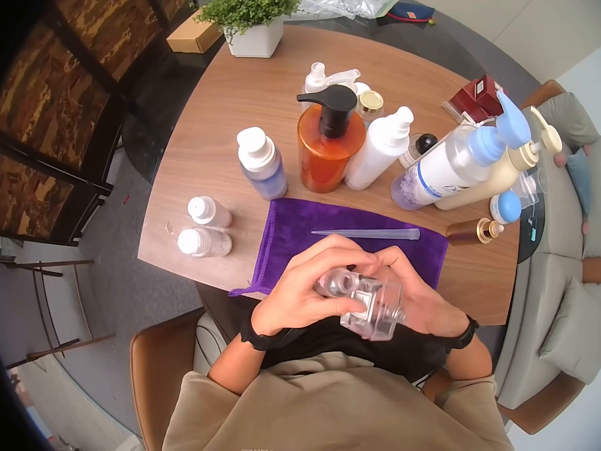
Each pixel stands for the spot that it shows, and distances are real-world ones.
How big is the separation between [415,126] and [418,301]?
301 millimetres

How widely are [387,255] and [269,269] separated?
16.8 centimetres

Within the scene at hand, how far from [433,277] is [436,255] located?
1.49 inches

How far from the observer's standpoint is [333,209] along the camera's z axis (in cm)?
33.1

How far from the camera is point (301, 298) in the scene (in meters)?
0.245

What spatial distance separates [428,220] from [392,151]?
189 millimetres

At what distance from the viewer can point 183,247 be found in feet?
0.743

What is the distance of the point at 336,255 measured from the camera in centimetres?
22.1

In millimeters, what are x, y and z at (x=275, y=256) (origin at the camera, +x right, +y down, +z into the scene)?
(-36, 44, 328)

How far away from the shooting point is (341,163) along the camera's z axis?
0.953 feet

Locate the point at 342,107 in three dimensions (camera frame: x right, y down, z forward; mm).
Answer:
(31, -92, 161)

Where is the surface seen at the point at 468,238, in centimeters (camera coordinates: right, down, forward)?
(29.3, 2.5, 32.8)

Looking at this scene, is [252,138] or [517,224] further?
[517,224]

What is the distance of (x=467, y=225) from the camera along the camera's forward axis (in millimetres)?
327

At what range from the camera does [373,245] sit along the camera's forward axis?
33.1cm

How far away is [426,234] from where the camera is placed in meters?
0.329

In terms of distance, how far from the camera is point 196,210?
0.241 m

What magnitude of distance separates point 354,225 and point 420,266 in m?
0.127

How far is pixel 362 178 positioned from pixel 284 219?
123 mm

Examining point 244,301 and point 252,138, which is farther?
point 244,301
